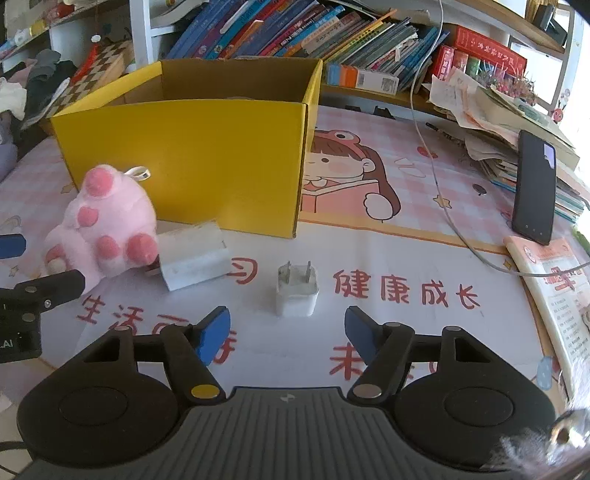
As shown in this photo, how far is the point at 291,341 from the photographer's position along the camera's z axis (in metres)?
0.173

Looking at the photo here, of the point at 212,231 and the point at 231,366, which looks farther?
the point at 212,231

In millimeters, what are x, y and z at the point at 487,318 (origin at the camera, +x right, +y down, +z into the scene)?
(173, 62, 185)

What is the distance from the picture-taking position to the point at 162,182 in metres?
0.203

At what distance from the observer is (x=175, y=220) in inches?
9.27

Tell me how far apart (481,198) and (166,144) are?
37.9 centimetres

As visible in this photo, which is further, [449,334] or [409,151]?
[409,151]

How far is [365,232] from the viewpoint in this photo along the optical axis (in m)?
0.246

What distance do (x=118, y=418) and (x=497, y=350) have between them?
0.810ft

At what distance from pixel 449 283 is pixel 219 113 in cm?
22.4

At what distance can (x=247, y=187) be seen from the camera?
0.198m

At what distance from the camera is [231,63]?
11.86 inches

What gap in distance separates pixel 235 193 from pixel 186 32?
21.69 inches

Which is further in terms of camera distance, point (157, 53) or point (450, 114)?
point (157, 53)

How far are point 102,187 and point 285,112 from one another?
13.0 centimetres

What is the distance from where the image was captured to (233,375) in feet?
0.505

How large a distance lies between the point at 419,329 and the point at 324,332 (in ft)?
0.240

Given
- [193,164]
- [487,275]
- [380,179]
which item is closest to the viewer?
[193,164]

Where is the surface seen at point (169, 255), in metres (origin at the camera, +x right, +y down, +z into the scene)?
(-0.082, 0.006, 0.181)

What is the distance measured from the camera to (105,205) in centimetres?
15.8

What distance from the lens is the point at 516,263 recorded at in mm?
222

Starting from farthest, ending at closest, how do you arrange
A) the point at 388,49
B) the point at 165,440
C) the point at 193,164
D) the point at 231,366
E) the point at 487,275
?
1. the point at 388,49
2. the point at 487,275
3. the point at 193,164
4. the point at 231,366
5. the point at 165,440

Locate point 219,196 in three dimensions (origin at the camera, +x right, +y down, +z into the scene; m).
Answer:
(-0.052, -0.038, 0.207)
